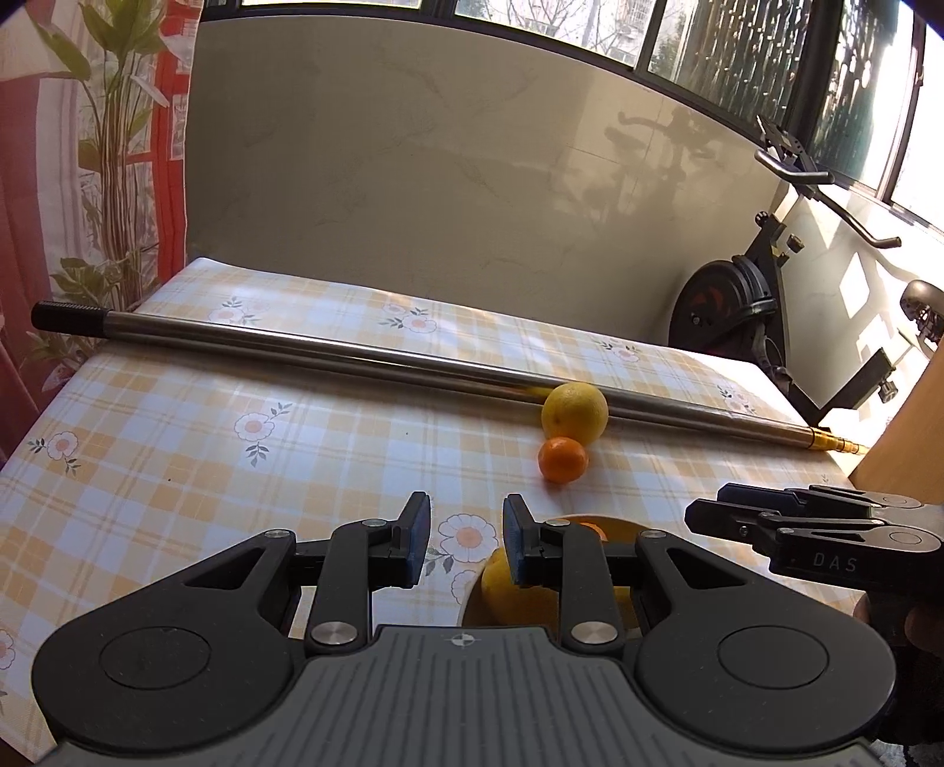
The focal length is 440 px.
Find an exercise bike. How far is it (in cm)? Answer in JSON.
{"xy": [761, 294], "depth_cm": 106.1}
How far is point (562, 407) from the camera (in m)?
0.350
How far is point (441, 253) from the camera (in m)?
1.472
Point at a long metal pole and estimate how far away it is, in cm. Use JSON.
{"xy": [366, 353], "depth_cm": 37.7}
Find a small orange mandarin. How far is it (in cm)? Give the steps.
Position in the image: (563, 459)
Edges: (557, 437), (568, 483)
Size in the image = √((568 − 557)² + (483 − 437)²) = 47 px
Real size ≈ 3.7 cm
Distance from the camera = focal length × real size / size in the image = 440 × 3.7 / 47 = 34.6 cm
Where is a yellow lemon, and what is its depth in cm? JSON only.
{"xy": [574, 411], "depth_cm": 34.7}
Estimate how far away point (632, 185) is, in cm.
132.8
